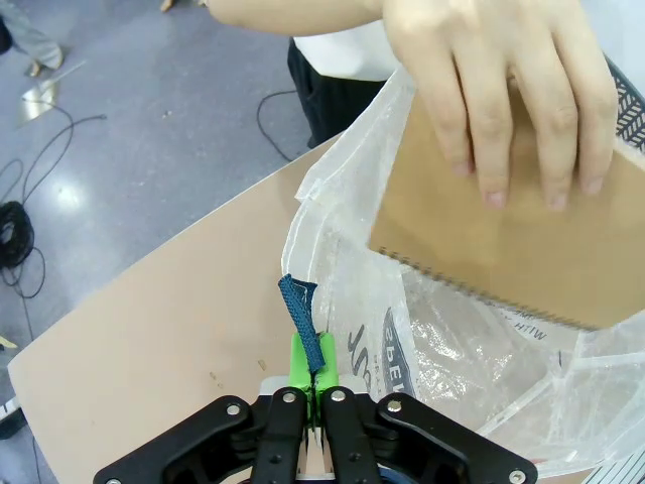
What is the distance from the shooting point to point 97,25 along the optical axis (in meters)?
1.921

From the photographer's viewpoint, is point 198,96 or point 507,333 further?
point 198,96

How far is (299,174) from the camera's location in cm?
43.3

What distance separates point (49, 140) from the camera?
165.7 cm

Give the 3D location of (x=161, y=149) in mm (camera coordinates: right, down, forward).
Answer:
(-710, -464, 1553)

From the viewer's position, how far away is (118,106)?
1660mm

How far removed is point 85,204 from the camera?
1515 mm

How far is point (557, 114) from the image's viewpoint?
4.65 inches

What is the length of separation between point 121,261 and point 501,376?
4.907 ft

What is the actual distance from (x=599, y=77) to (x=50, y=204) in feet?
6.792

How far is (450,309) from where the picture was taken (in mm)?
360

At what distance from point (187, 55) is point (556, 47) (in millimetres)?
2036

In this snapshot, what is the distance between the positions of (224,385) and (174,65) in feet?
6.145

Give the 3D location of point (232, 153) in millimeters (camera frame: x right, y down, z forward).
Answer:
(-357, -415, 1516)

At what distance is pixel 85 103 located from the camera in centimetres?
169.9

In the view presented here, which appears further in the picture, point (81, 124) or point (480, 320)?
point (81, 124)

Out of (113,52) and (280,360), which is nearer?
(280,360)
